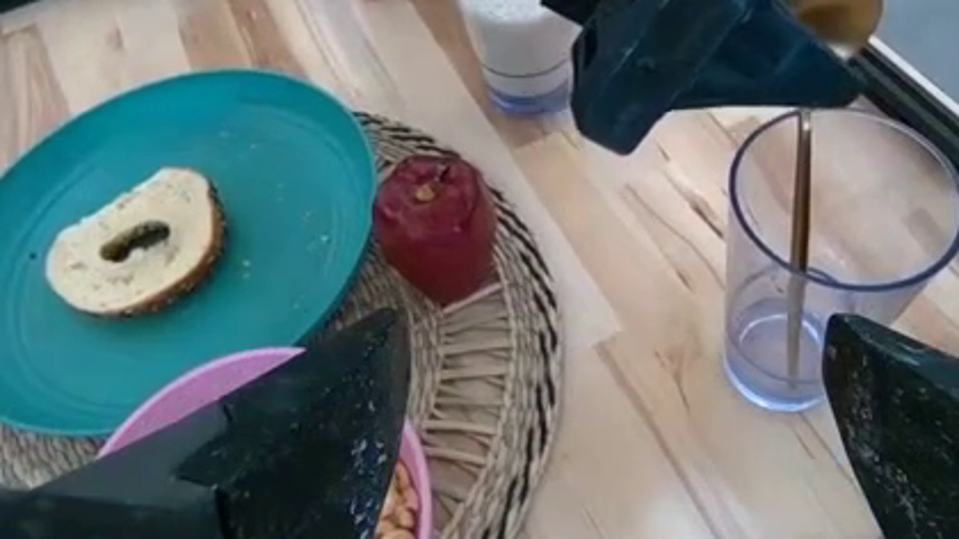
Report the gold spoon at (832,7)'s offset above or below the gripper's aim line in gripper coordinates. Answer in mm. Shift 34 millimetres up.
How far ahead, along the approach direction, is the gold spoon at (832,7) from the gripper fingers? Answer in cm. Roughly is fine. Roughly 18 centimetres.
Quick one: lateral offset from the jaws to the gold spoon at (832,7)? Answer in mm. For the gold spoon at (832,7): 89 millimetres right.
